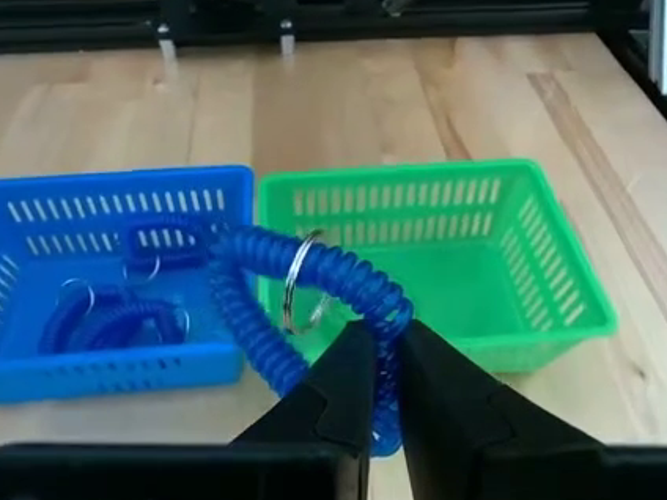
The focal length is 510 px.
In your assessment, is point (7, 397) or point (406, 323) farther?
point (7, 397)

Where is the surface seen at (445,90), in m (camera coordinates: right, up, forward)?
(0.093, 0.132, 0.423)

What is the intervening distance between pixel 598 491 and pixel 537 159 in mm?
364

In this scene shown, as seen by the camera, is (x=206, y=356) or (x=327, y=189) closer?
(x=206, y=356)

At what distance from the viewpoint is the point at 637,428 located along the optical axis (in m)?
0.24

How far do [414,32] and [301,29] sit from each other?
104 mm

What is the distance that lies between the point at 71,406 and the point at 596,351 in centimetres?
27.0

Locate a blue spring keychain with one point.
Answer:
(301,299)

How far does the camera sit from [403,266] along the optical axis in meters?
0.30

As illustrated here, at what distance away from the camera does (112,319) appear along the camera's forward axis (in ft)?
0.87

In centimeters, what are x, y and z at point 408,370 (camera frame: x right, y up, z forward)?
(1.3, -2.1, 8.8)

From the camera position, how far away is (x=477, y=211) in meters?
0.30

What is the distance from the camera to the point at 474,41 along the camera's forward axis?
474 millimetres

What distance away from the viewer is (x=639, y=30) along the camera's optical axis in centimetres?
48.1

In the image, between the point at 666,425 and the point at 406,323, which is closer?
the point at 406,323

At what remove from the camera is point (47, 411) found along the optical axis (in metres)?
0.24

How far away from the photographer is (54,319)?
267 mm

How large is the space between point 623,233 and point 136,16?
45.0 centimetres
